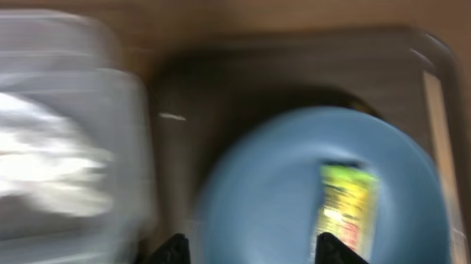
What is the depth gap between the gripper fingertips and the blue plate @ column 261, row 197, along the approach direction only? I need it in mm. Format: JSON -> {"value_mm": 122}
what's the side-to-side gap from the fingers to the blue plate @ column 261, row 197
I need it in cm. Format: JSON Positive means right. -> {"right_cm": 1.0}
